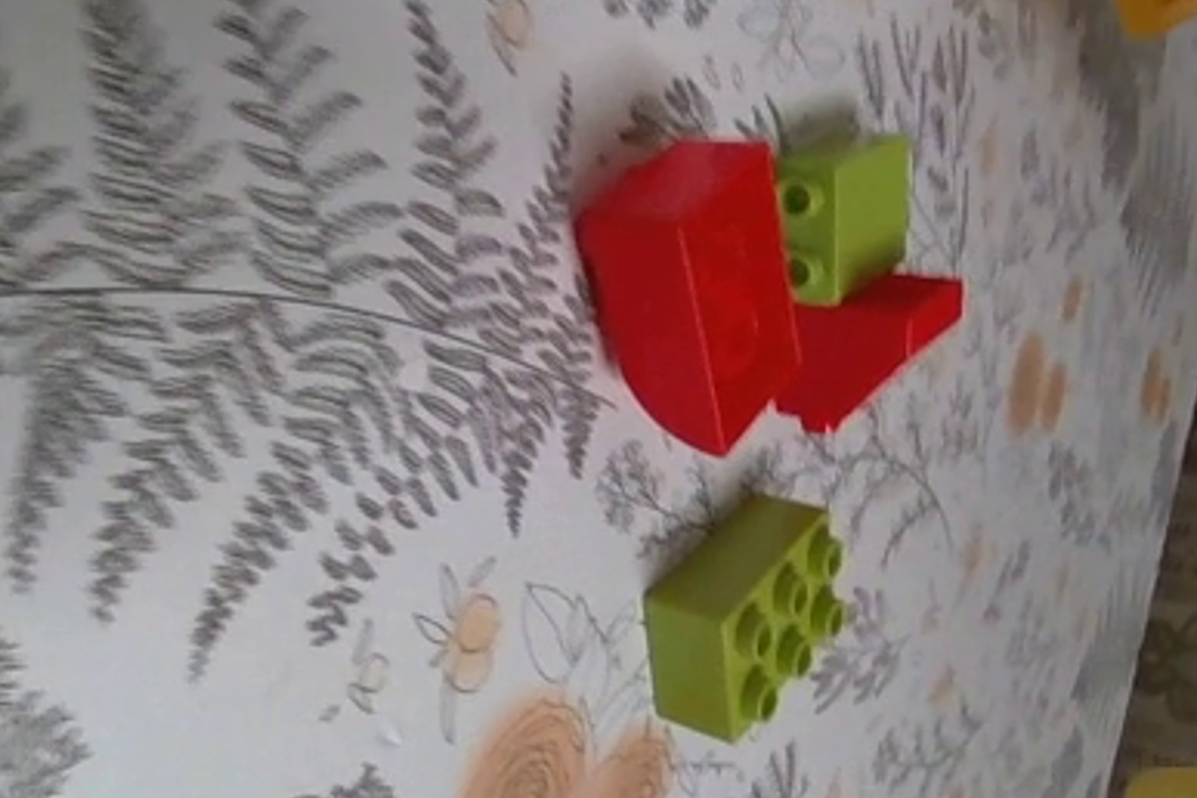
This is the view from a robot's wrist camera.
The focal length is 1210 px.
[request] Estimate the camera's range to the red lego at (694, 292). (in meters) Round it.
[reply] About 0.20 meters.
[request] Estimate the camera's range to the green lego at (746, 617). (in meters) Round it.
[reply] About 0.24 meters.
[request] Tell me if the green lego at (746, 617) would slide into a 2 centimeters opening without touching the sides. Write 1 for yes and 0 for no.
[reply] 0
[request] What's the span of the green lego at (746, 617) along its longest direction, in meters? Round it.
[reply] Around 0.05 meters, longest side.
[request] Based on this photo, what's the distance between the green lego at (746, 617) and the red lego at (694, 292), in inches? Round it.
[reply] My estimate is 3 inches.
